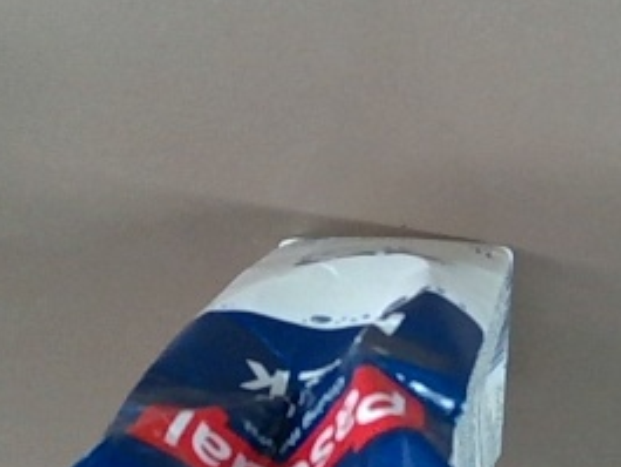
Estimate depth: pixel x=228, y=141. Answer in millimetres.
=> 289
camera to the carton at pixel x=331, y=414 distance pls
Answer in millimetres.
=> 134
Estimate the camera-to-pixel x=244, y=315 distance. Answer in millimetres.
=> 192
